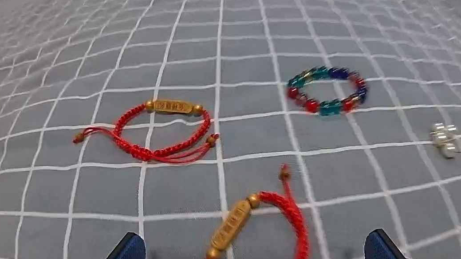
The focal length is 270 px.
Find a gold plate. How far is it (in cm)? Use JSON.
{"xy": [237, 217], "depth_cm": 14.4}
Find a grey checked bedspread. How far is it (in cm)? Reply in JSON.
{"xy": [207, 7], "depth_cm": 29.3}
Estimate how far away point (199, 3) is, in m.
0.301
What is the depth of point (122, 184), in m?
0.155
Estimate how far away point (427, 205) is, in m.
0.151
